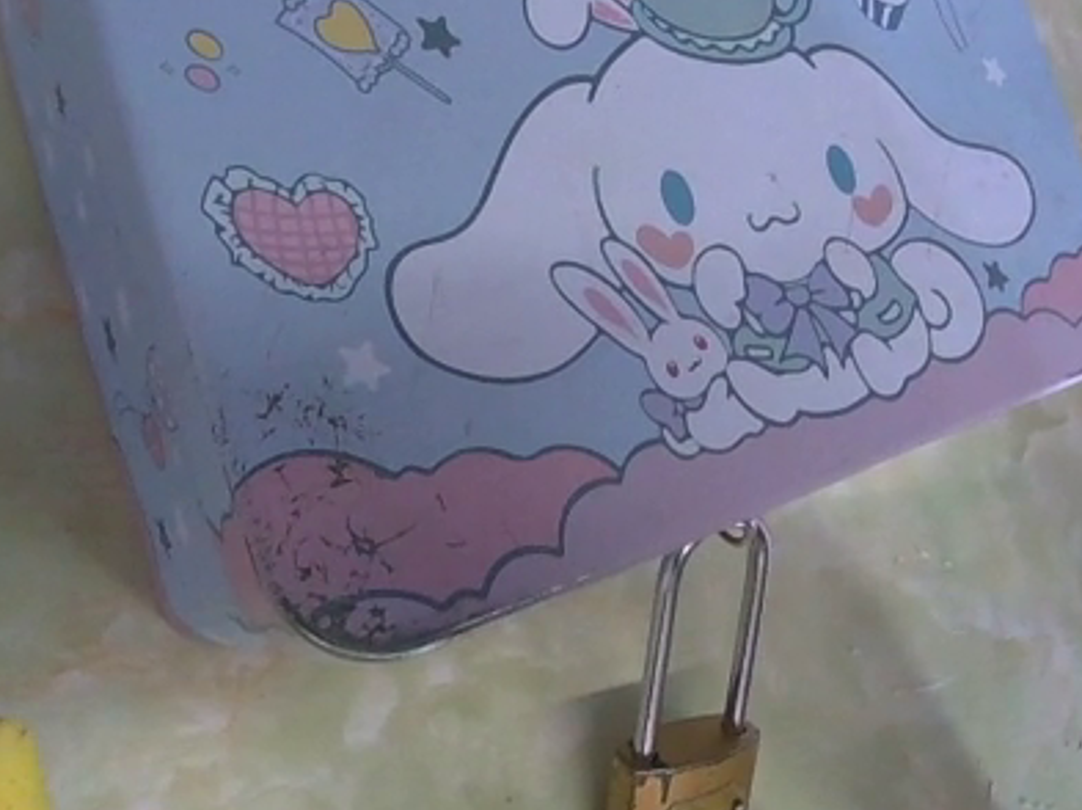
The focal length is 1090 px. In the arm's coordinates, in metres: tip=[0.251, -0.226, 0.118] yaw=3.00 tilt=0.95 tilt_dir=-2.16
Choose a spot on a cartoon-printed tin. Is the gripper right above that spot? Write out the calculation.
Cartoon-printed tin: at (513, 152)
Spot straight below the gripper: (260, 714)
Gap right in the picture ~ 0.006 m
Gap up in the picture ~ 0.071 m
Picture right, in the arm's axes = (cos(yaw), sin(yaw)) = (cos(3.00), sin(3.00)) = (-0.990, 0.141)
Picture up, in the arm's axes = (-sin(yaw), cos(yaw)) = (-0.141, -0.990)
Move = gap right * picture right + gap up * picture up = 0.006 * (-0.990, 0.141) + 0.071 * (-0.141, -0.990) = (-0.016, -0.069) m
New position = tip + move = (0.251, -0.226) + (-0.016, -0.069) = (0.235, -0.295) m
Length of the move = sqrt((-0.016)**2 + (-0.069)**2) = 0.071 m
Lined up (within 0.02 m)? 0.071 >= 0.02, so no
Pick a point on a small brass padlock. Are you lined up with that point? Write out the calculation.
Small brass padlock: at (678, 803)
Spot straight below the gripper: (260, 714)
Gap right in the picture ~ 0.073 m
Gap up in the picture ~ -0.014 m
Picture right, in the arm's axes = (cos(yaw), sin(yaw)) = (cos(3.00), sin(3.00)) = (-0.990, 0.141)
Picture up, in the arm's axes = (-sin(yaw), cos(yaw)) = (-0.141, -0.990)
Move = gap right * picture right + gap up * picture up = 0.073 * (-0.990, 0.141) + (-0.014) * (-0.141, -0.990) = (-0.070, 0.024) m
New position = tip + move = (0.251, -0.226) + (-0.070, 0.024) = (0.181, -0.202) m
Length of the move = sqrt((-0.070)**2 + 0.024**2) = 0.074 m
Lined up (within 0.02 m)? 0.074 >= 0.02, so no
